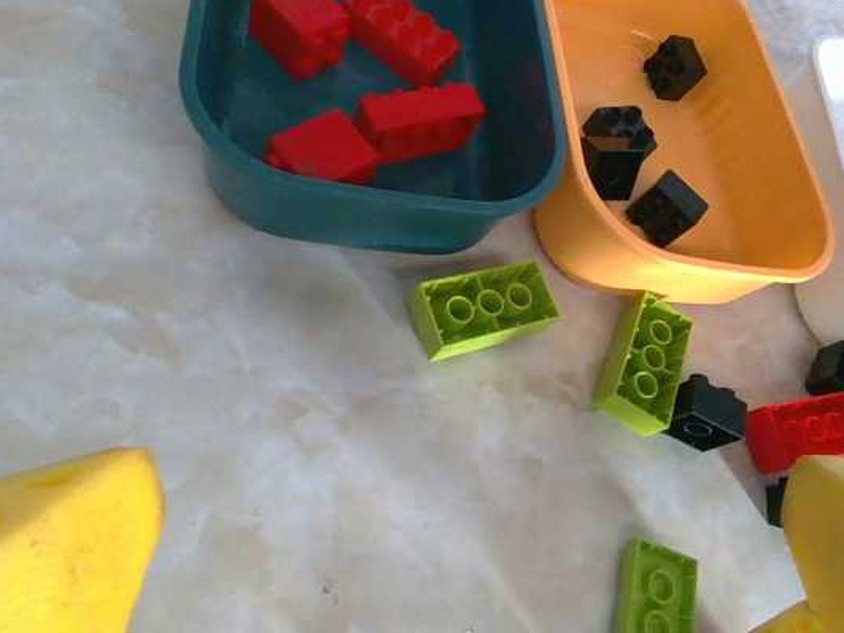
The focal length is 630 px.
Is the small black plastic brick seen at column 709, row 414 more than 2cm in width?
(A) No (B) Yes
(B)

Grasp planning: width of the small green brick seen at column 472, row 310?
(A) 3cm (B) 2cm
(A)

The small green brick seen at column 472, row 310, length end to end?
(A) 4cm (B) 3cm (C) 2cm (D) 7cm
(D)

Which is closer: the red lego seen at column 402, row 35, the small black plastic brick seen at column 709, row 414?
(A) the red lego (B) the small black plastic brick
(B)

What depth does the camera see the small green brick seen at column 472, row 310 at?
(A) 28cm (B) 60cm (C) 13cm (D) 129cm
(A)

